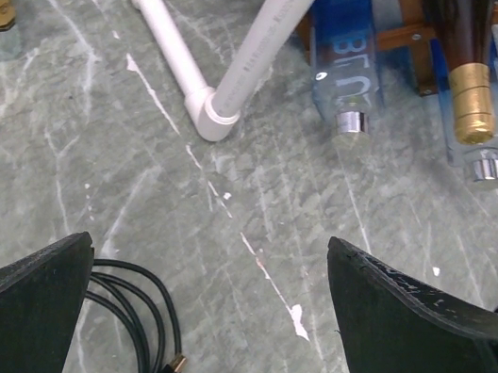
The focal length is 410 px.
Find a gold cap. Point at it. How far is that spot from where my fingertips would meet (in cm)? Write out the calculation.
Where the fingertips would meet: pixel (208, 245), depth ≈ 14.9 cm
Gold cap: pixel (469, 77), depth ≈ 33.5 cm
Ahead = object depth − fingertip depth = 33.5 − 14.9 = 18.6 cm
Right of the fingertips ≈ 20.9 cm
Down from the fingertips ≈ -11.7 cm
Total distance = √(ahead² + right² + down²) = √(18.6² + 20.9² + (-11.7)²) = 30.3 cm
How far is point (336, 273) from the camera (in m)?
0.138
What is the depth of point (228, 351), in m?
0.346
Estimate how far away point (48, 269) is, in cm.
11.3
